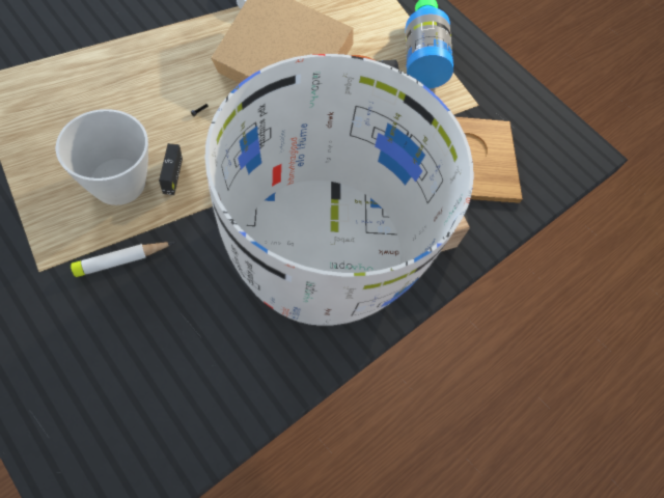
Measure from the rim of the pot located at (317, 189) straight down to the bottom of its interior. 0.171 meters.
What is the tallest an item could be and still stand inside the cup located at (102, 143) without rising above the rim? 0.064 meters.
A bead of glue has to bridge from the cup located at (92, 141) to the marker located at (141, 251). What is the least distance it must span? 0.055 meters.
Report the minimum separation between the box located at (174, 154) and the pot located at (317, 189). 0.078 meters.
